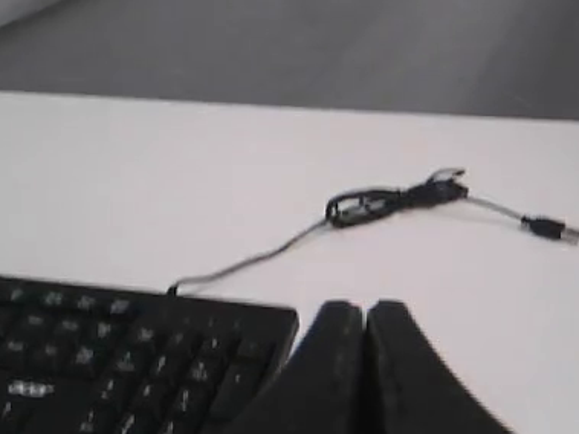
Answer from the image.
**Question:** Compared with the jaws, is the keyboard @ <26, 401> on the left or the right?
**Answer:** left

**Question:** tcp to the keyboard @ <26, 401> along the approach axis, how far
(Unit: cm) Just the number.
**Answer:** 20.0

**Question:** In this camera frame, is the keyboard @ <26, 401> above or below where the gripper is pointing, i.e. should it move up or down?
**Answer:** down

